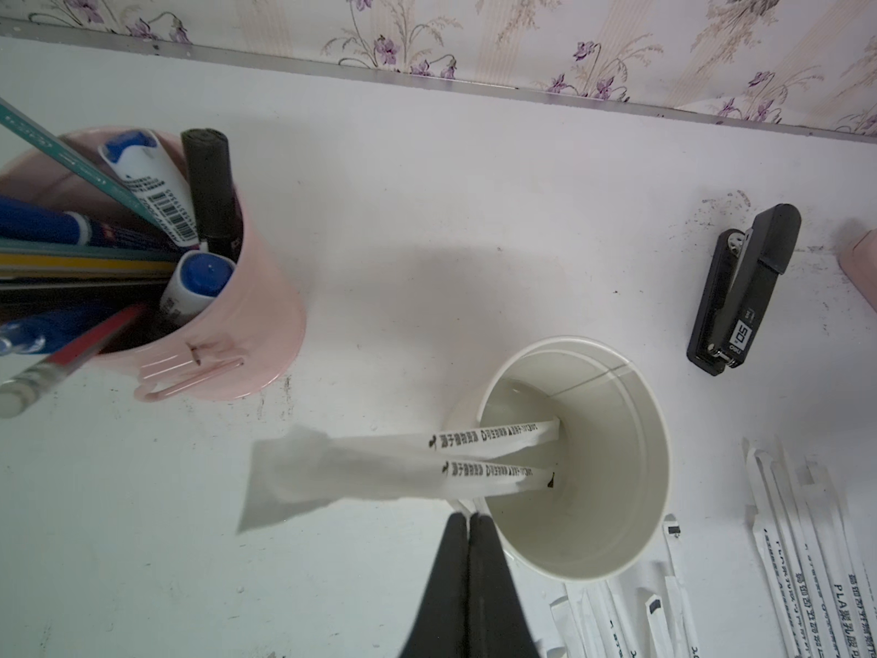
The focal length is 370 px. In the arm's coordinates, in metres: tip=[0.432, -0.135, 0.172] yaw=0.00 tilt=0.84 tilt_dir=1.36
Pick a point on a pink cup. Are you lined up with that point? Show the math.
Pink cup: pixel (220, 359)
Going straight down, the gripper lands at: (423, 493)
Error right in the image ≈ -0.101 m
Error up in the image ≈ 0.058 m
Image right, in the arm's axes = (cos(yaw), sin(yaw)) = (cos(0.00), sin(0.00)) = (1.000, 0.000)
Image up, in the arm's axes = (-sin(yaw), cos(yaw)) = (0.000, 1.000)
Move = error right · image right + error up · image up = -0.101 · (1.000, 0.000) + 0.058 · (0.000, 1.000) = (-0.101, 0.058) m
Target = tip + move = (0.432, -0.135) + (-0.101, 0.058) = (0.331, -0.077) m
Distance to move = √((-0.101)² + 0.058²) = 0.116 m
Lined up (within 0.02 m)? 0.116 ≥ 0.02, so no
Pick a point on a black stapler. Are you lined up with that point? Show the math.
Black stapler: pixel (750, 259)
Going straight down, the gripper lands at: (423, 493)
Error right in the image ≈ 0.268 m
Error up in the image ≈ 0.172 m
Image right, in the arm's axes = (cos(yaw), sin(yaw)) = (cos(0.00), sin(0.00)) = (1.000, 0.000)
Image up, in the arm's axes = (-sin(yaw), cos(yaw)) = (0.000, 1.000)
Move = error right · image right + error up · image up = 0.268 · (1.000, 0.000) + 0.172 · (0.000, 1.000) = (0.268, 0.172) m
Target = tip + move = (0.432, -0.135) + (0.268, 0.172) = (0.700, 0.037) m
Distance to move = √(0.268² + 0.172²) = 0.318 m
Lined up (within 0.02 m)? 0.318 ≥ 0.02, so no
